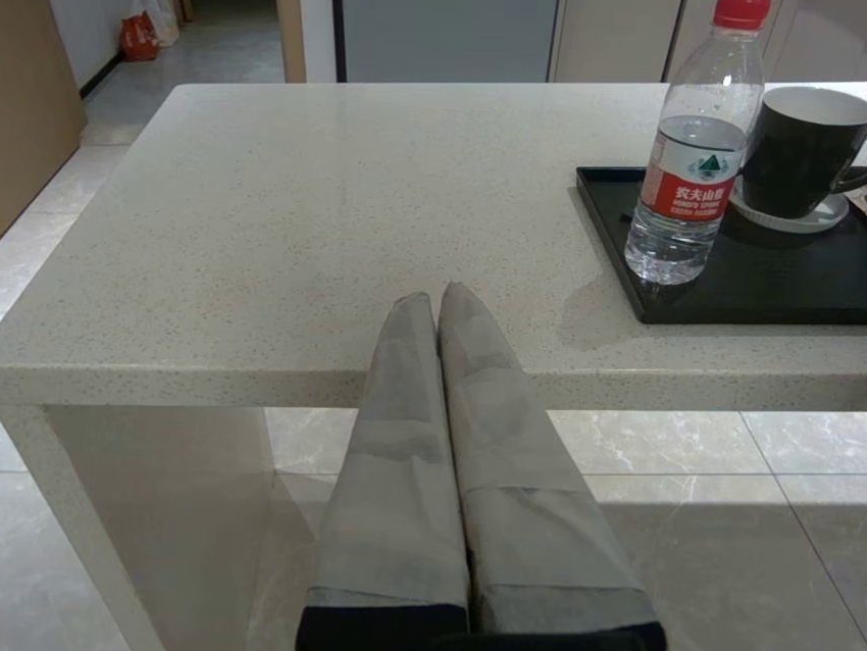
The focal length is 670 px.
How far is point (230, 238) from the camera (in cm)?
61.2
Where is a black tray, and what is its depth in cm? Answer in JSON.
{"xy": [778, 279], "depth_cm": 55.6}
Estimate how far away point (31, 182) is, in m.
2.557
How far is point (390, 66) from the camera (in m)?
2.037
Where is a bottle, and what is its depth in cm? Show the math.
Location: (715, 92)
Opposite edges: (660, 122), (744, 149)
Apparent span = sqrt((744 - 660)^2 + (149 - 122)^2) = 88 px
True span: about 6.0 cm
Depth = focal length * true span / apparent span = 670 * 6.0 / 88 = 45.7 cm
